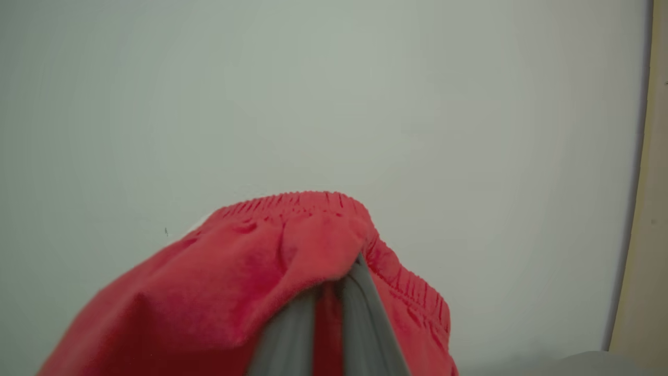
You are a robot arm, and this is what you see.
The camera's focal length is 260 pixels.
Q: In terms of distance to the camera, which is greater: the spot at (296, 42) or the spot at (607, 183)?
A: spot at (607, 183)
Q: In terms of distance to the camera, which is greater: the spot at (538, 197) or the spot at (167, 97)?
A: spot at (538, 197)
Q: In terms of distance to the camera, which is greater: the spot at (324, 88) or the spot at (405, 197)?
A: spot at (405, 197)
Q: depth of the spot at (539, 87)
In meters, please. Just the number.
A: 0.584
